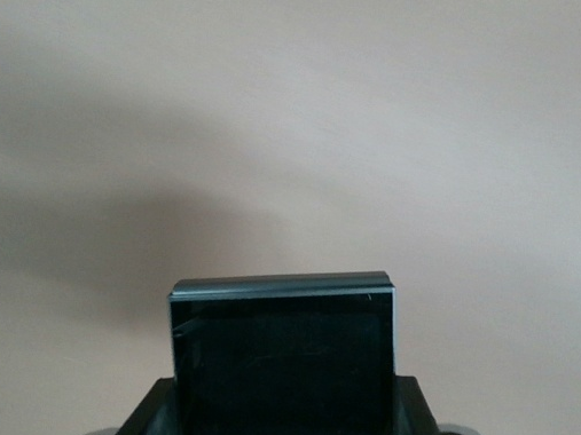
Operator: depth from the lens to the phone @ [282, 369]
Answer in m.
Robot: roughly 0.145 meters
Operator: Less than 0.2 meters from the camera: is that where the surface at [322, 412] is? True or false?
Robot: true
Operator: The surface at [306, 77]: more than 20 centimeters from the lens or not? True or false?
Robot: true
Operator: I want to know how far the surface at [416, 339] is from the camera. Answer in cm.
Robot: roughly 32.9 centimeters
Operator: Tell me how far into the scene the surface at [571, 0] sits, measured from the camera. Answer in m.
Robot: roughly 0.289 meters
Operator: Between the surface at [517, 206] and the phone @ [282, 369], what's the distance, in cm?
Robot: roughly 24.9 centimeters
